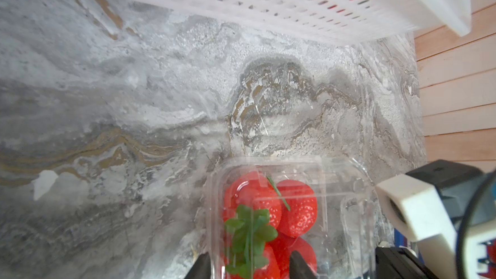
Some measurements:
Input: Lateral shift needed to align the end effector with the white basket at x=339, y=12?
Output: About 2.4 inches right, I think.
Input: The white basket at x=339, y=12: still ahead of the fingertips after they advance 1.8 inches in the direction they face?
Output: yes
